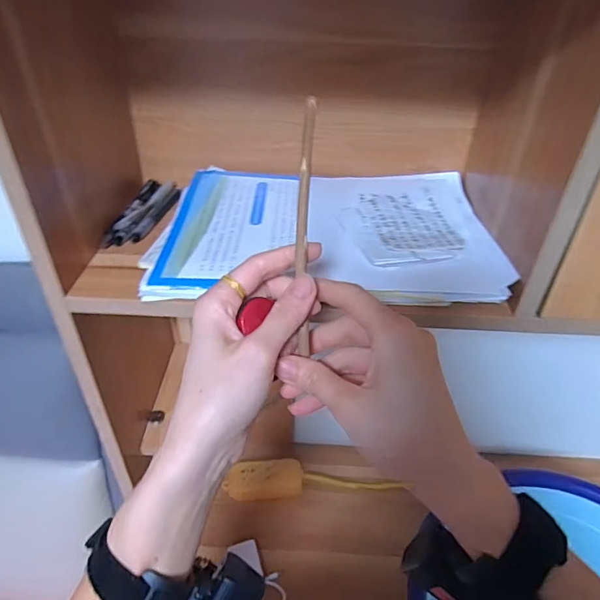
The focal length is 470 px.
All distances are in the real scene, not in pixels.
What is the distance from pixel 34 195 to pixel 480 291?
34.6 cm

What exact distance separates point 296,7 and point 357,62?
0.272 feet

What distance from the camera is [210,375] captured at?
0.258 meters

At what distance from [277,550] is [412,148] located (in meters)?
0.623

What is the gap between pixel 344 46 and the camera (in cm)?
49.4

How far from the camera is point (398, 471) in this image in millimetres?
248

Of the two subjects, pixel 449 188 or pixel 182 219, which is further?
pixel 449 188

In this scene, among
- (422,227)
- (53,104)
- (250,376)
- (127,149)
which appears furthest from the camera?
(127,149)

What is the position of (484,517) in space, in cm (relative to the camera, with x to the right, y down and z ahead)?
(9.2, 10.9, 23.6)

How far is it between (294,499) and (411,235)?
1.840ft

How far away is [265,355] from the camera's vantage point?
26.0 cm

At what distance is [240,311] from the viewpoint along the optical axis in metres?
0.287

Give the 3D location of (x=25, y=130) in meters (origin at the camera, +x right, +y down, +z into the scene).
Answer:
(-0.192, -0.118, 0.330)

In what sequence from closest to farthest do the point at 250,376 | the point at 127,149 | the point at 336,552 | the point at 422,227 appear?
the point at 250,376
the point at 422,227
the point at 127,149
the point at 336,552

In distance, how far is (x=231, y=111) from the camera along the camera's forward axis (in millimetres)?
520

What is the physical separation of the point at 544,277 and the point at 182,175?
0.399 m

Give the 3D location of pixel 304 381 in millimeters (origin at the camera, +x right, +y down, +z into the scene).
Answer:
(3, 49, 284)

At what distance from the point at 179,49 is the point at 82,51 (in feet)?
0.334

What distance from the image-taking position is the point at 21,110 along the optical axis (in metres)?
0.324

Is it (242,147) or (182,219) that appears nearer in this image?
(182,219)

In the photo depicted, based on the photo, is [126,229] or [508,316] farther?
[126,229]

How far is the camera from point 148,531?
250 mm

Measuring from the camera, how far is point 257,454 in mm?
845
